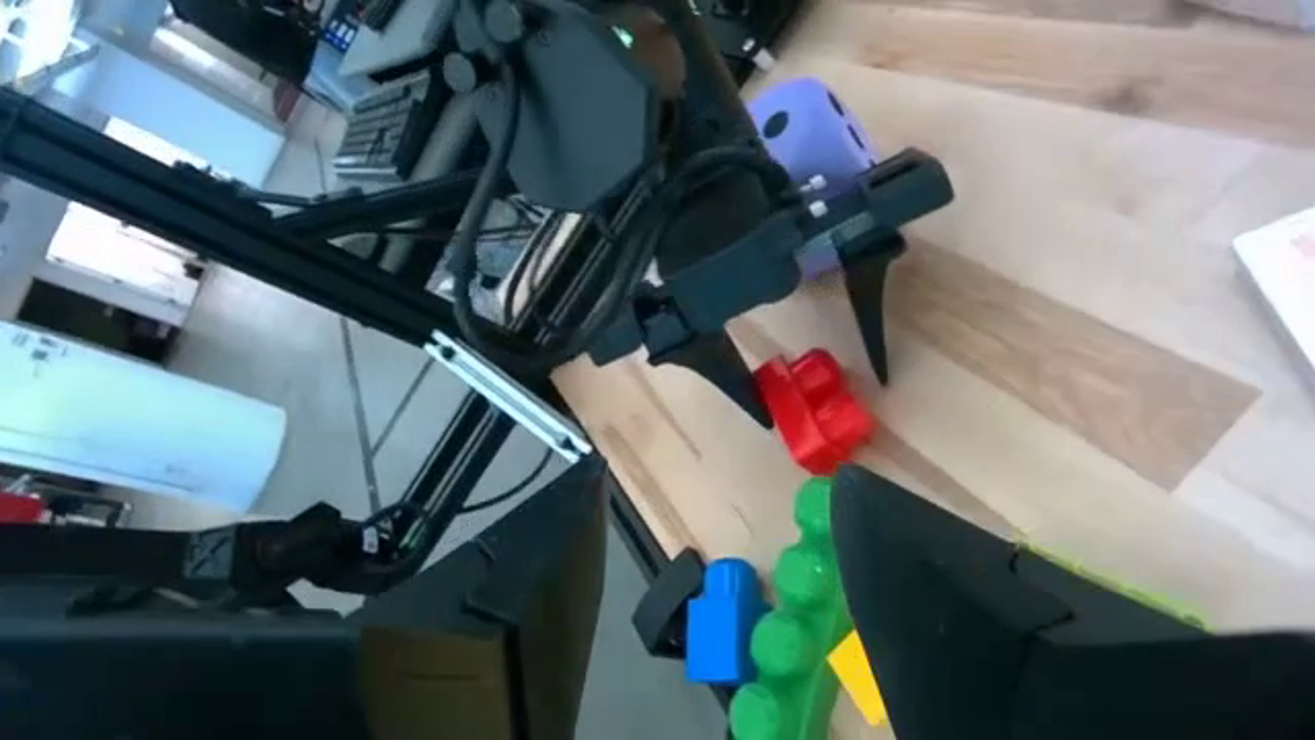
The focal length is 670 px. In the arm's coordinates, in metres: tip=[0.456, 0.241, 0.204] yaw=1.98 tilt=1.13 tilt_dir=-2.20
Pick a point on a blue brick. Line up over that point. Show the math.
Blue brick: at (728, 609)
Where the gripper would land: (1126, 638)
Offset right in the picture ≈ -0.152 m
Offset up in the picture ≈ 0.027 m
Picture right, in the arm's axes = (cos(yaw), sin(yaw)) = (cos(1.98), sin(1.98)) = (-0.398, 0.917)
Picture up, in the arm's axes = (-sin(yaw), cos(yaw)) = (-0.917, -0.398)
Move = offset right * picture right + offset up * picture up = -0.152 * (-0.398, 0.917) + 0.027 * (-0.917, -0.398) = (0.036, -0.150) m
Goal = tip + move = (0.456, 0.241) + (0.036, -0.150) = (0.492, 0.091) m
Distance to move = sqrt(0.036^2 + (-0.150)^2) = 0.154 m
Lined up before the move (within 0.02 m)? 0.154 >= 0.02, so no
